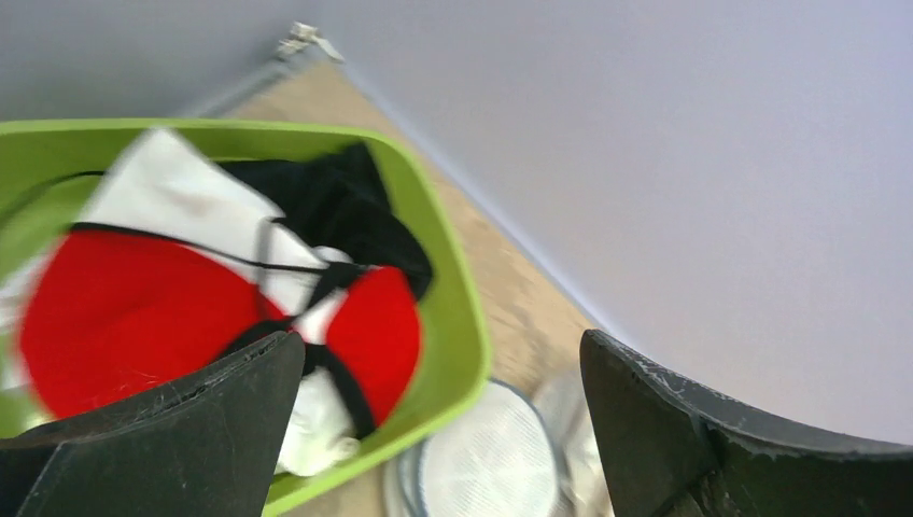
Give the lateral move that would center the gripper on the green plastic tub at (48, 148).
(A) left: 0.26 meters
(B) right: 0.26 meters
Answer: (A)
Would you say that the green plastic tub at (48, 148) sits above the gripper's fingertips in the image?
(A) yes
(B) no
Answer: (A)
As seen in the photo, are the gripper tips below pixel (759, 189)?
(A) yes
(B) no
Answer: (A)
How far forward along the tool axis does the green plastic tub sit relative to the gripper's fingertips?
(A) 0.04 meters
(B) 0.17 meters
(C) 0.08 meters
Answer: (B)
